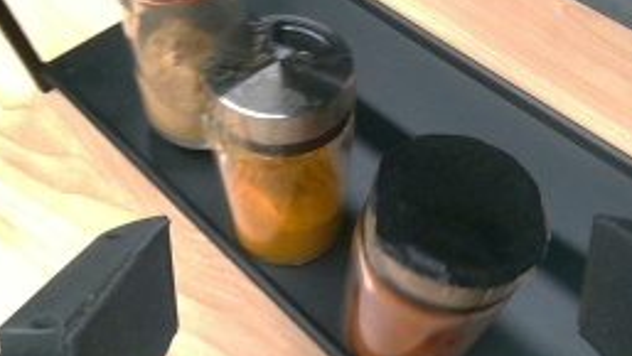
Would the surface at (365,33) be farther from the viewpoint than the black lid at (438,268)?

Yep.

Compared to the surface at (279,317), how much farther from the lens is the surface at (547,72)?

By about 9.4 cm.

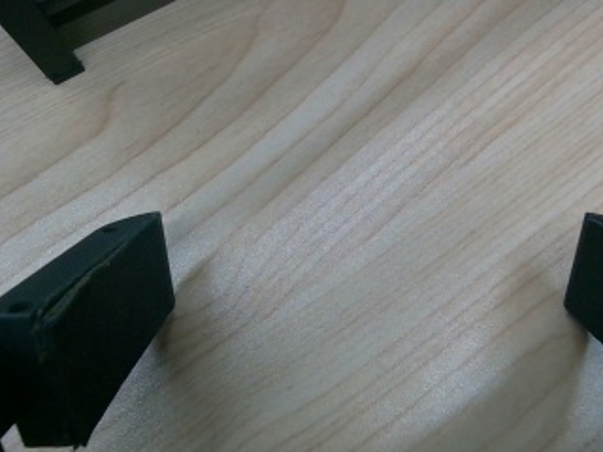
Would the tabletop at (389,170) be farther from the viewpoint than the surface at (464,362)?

Yep.

